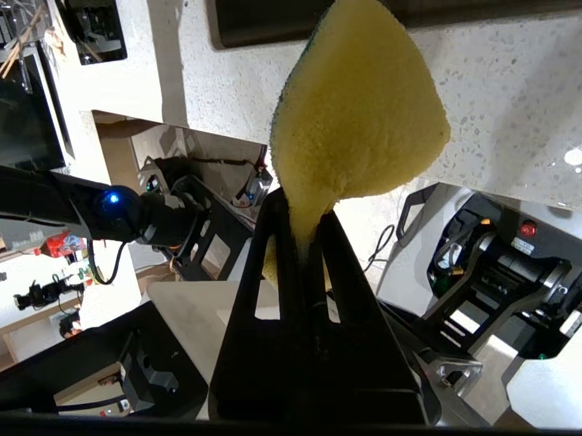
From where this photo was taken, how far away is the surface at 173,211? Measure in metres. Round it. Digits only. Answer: 0.61
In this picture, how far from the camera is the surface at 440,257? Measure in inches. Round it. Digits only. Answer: 42
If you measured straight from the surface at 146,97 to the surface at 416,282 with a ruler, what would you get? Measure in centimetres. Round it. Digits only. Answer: 85
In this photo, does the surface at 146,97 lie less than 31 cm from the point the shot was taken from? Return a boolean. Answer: false
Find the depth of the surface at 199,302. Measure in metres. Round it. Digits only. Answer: 0.33
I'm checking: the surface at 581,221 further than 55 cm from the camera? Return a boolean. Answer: true
